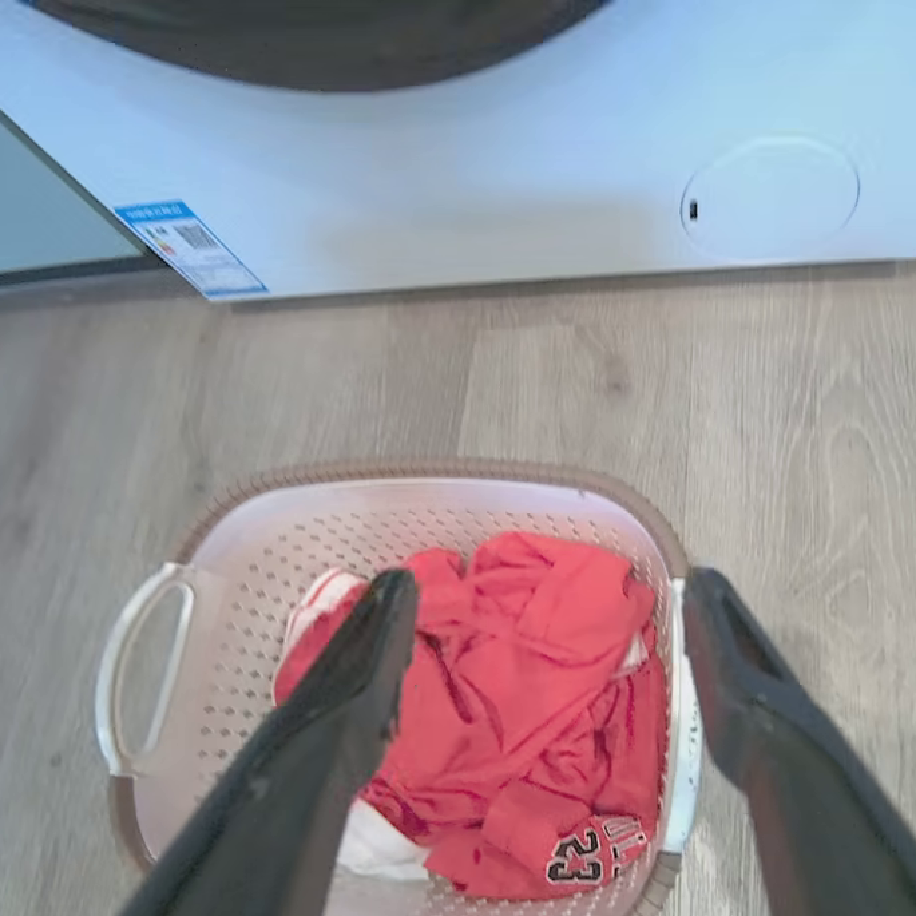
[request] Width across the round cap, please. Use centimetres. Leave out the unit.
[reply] 11.0
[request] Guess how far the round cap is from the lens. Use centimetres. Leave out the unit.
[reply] 42.5
